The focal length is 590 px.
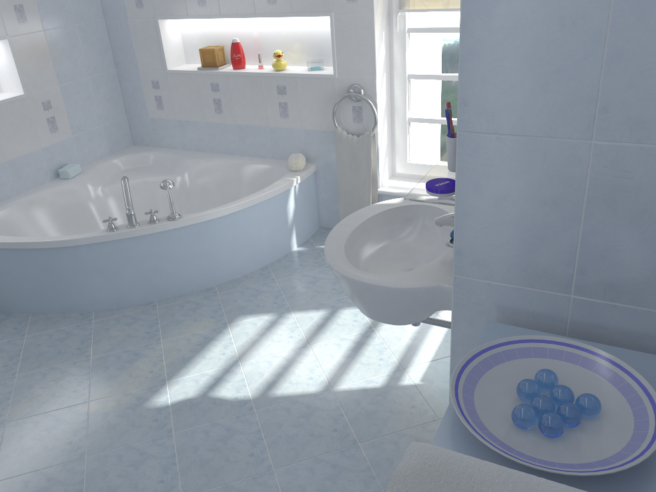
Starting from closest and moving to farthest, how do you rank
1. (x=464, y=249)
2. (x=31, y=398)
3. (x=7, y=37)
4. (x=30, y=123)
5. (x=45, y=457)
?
(x=464, y=249)
(x=45, y=457)
(x=31, y=398)
(x=7, y=37)
(x=30, y=123)

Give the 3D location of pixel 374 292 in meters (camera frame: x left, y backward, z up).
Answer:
(-0.13, -1.66, -0.13)

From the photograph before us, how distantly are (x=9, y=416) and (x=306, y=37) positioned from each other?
259 centimetres

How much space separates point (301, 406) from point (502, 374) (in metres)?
1.46

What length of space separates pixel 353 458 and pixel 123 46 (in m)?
3.22

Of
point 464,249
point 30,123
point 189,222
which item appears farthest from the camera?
point 30,123

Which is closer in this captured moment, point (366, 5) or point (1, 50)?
point (366, 5)

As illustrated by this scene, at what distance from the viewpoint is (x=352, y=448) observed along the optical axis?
2220 mm

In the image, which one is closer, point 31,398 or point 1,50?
point 31,398

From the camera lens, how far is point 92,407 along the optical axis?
2526 mm

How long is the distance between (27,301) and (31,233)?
56 cm

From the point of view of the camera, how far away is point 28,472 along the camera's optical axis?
2.23m

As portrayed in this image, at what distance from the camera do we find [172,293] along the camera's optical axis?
10.8 feet

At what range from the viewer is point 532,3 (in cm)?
103

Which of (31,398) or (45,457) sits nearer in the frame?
(45,457)

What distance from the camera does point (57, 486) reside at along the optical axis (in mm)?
2158

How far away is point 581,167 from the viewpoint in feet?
3.65

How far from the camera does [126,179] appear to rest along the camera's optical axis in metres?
3.16

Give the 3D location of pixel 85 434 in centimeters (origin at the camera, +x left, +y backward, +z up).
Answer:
(98, -239, -76)

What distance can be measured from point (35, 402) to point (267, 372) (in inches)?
39.9

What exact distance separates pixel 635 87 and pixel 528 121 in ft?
0.61

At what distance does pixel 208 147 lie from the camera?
4.10 m

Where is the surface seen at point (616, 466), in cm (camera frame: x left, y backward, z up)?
(-43, -88, -33)
